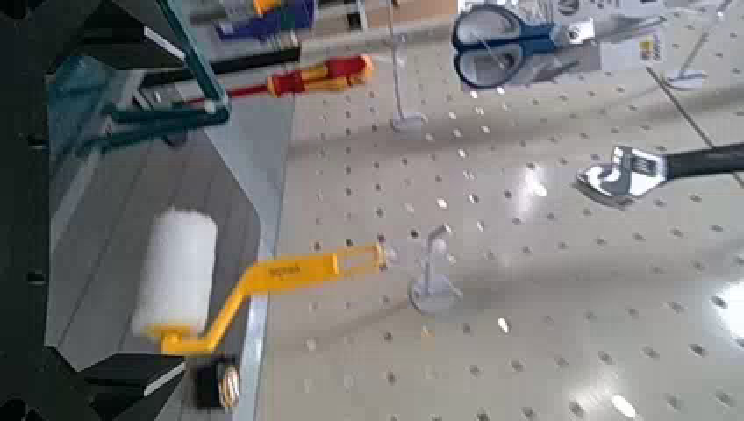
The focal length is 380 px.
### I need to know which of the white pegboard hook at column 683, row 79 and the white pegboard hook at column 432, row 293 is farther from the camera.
The white pegboard hook at column 683, row 79.

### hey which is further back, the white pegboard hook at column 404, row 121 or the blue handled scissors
The white pegboard hook.

